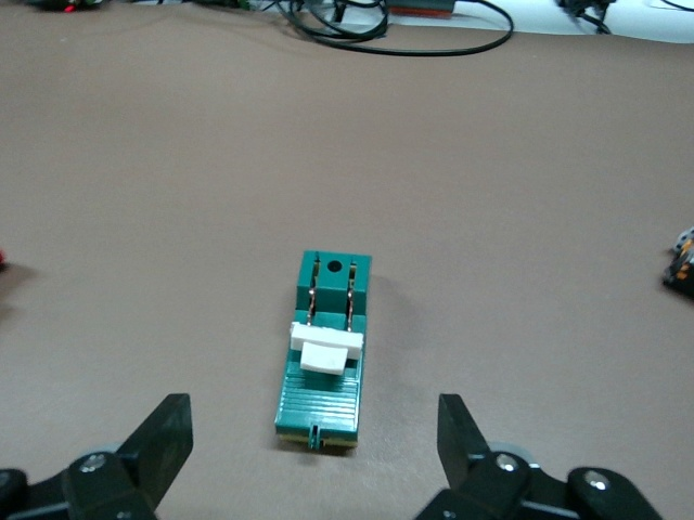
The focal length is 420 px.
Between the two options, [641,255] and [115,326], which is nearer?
[115,326]

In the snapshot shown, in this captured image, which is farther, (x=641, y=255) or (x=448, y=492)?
(x=641, y=255)

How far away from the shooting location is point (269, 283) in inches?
11.83

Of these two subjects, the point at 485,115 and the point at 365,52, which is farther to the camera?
the point at 365,52

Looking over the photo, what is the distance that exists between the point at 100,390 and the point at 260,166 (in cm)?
21.7

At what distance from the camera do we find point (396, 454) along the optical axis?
23.3cm

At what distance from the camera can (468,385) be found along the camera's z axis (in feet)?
0.845

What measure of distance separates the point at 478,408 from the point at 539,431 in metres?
0.036

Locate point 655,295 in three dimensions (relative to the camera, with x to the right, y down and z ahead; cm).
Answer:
(21.9, 2.2, 29.9)

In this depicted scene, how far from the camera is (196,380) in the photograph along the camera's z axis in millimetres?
257

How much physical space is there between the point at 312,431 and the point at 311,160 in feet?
0.802

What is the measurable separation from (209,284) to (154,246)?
0.060 m

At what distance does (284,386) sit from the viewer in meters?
0.226

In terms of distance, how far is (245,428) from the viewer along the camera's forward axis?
0.240 metres

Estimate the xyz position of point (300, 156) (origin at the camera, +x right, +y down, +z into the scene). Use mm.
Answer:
(-45, -98, 382)

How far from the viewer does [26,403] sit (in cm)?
24.6

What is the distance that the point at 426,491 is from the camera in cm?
22.2

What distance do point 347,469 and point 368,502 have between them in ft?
0.063

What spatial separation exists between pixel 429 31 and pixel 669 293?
413 millimetres

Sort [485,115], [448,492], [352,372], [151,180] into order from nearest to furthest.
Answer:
[448,492] → [352,372] → [151,180] → [485,115]

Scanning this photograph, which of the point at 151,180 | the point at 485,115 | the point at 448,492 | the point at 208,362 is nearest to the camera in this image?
the point at 448,492

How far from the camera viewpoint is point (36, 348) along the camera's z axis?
267 millimetres

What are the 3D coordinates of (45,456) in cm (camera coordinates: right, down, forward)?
(-16.8, 10.6, 23.0)
